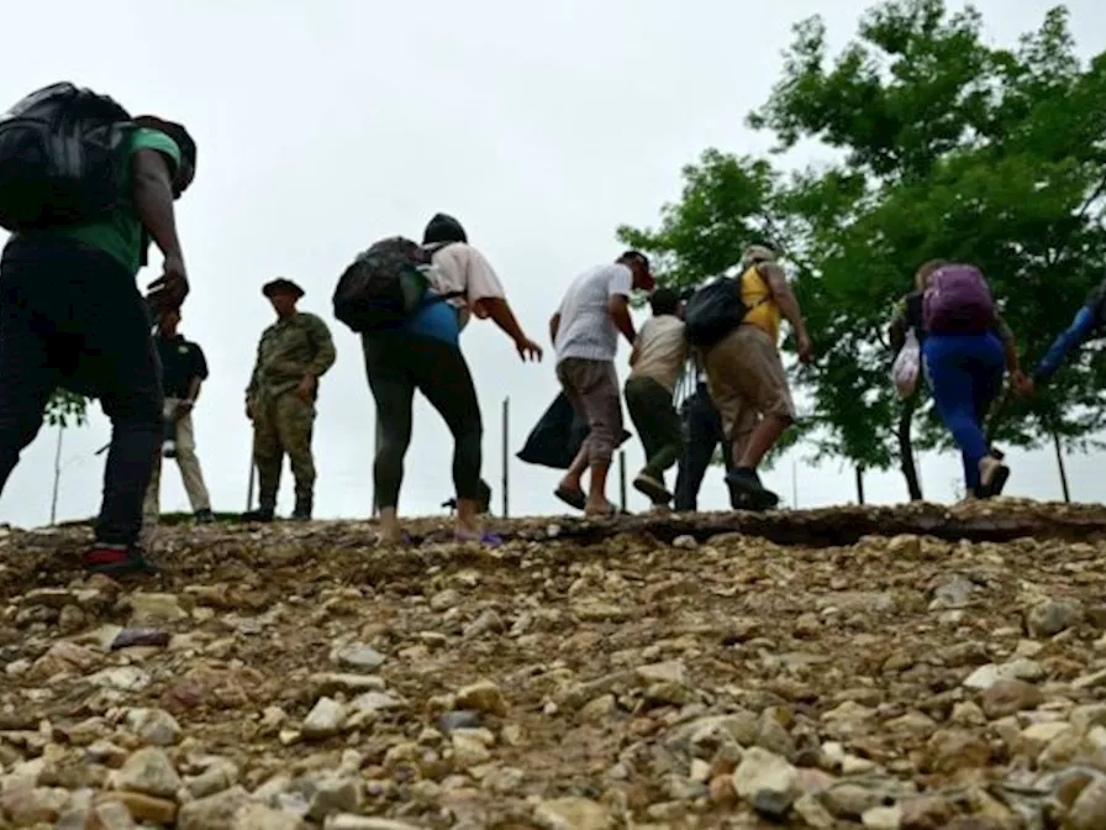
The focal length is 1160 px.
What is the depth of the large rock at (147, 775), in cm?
222.1
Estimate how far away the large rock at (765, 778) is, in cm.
205.7
